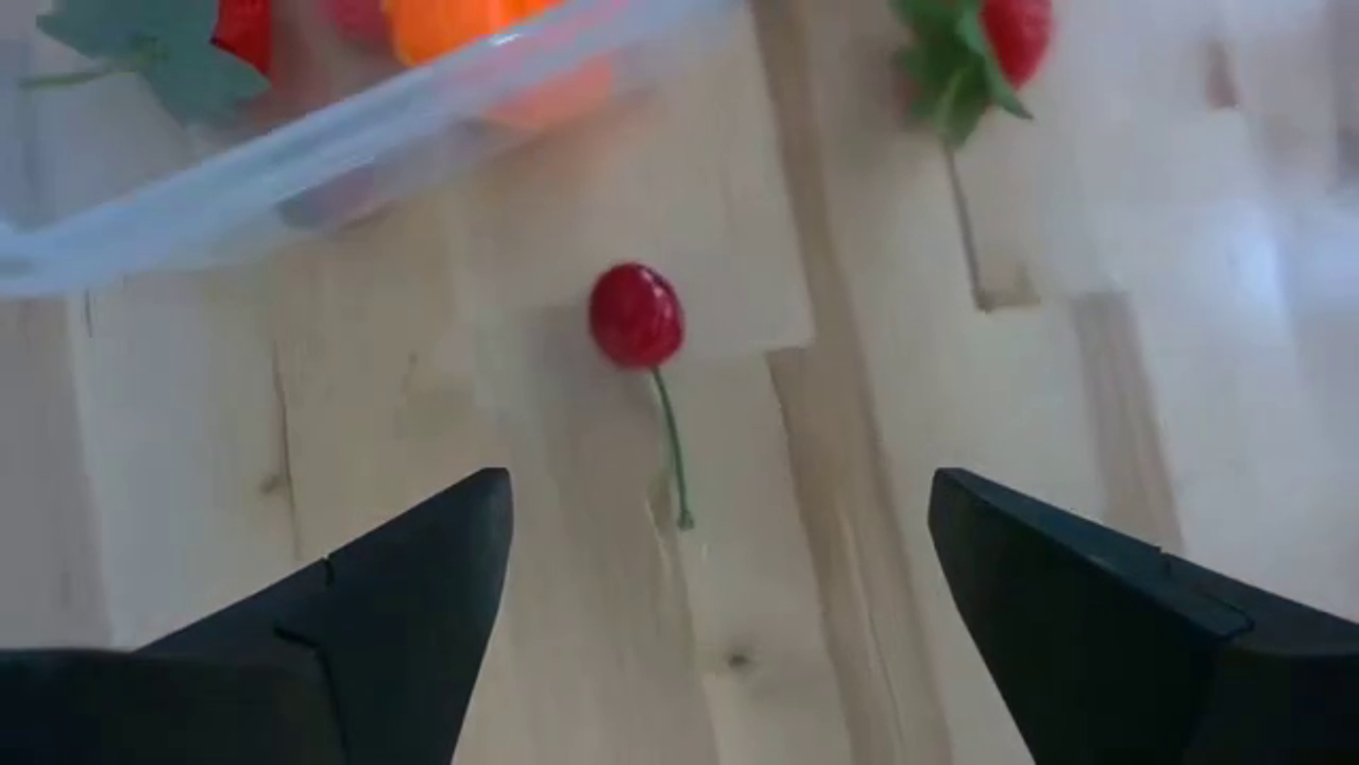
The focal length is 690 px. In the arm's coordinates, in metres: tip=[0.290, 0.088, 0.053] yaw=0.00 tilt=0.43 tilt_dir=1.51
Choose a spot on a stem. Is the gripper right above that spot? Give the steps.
Stem: pixel (674, 438)
Where the gripper would land: (712, 472)
Error right in the image ≈ -0.009 m
Error up in the image ≈ 0.009 m
Image right, in the arm's axes = (cos(yaw), sin(yaw)) = (cos(0.00), sin(0.00)) = (1.000, 0.000)
Image up, in the arm's axes = (-sin(yaw), cos(yaw)) = (0.000, 1.000)
Move = error right × image right + error up × image up = -0.009 × (1.000, 0.000) + 0.009 × (0.000, 1.000) = (-0.009, 0.009) m
Target = tip + move = (0.290, 0.088) + (-0.009, 0.009) = (0.281, 0.097) m
Length of the move = √((-0.009)² + 0.009²) = 0.013 m
Lined up (within 0.02 m)? 0.013 < 0.02, so yes
